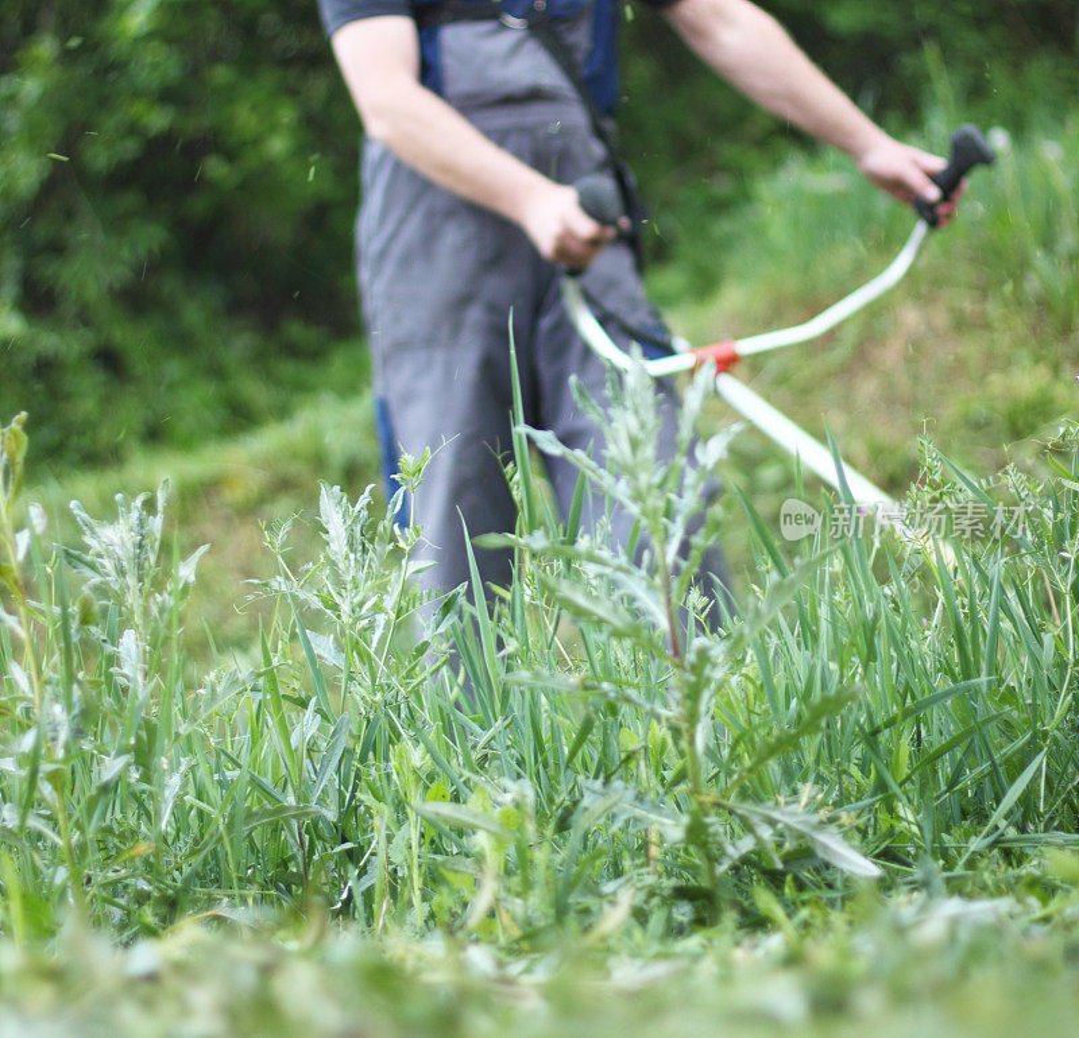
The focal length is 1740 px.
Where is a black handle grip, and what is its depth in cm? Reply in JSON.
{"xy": [956, 167], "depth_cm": 240.7}
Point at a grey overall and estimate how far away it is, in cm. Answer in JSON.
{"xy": [475, 297], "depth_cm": 248.2}
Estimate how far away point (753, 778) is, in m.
1.461
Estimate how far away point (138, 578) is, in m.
1.467
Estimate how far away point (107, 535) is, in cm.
146.2
